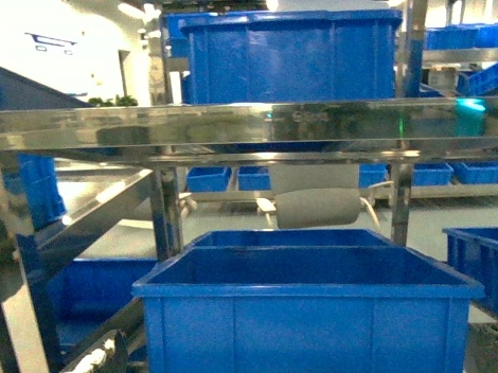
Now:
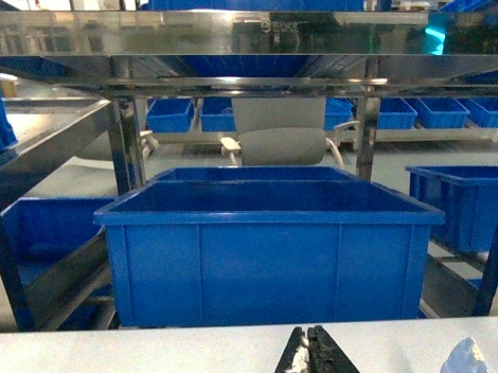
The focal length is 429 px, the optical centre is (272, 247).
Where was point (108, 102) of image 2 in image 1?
[150, 171]
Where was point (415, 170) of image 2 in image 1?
[453, 232]
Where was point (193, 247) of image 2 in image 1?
[227, 318]
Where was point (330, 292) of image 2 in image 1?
[365, 367]
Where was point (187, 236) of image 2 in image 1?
[221, 308]
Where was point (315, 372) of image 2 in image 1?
on the gripper
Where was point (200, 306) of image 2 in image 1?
out of view
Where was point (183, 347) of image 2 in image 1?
out of view
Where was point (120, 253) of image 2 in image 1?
[156, 323]
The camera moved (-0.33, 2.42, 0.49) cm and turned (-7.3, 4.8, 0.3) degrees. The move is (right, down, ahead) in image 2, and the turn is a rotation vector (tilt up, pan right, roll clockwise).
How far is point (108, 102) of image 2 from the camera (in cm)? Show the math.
In image 1: (150, 171)
Lens distortion: small
Without the rotation = (150, 171) rotated by (7.3, -4.8, -0.3) degrees = (105, 111)
Parallax in y = 111 - 102 = 9 px, too small to triangulate
Estimated depth ≈ 102.7 cm
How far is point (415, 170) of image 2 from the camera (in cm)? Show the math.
In image 1: (453, 232)
Lens distortion: small
Without the rotation = (453, 232) rotated by (7.3, -4.8, -0.3) degrees = (414, 177)
Parallax in y = 177 - 170 = 7 px, too small to triangulate
Estimated depth ≈ 114.0 cm
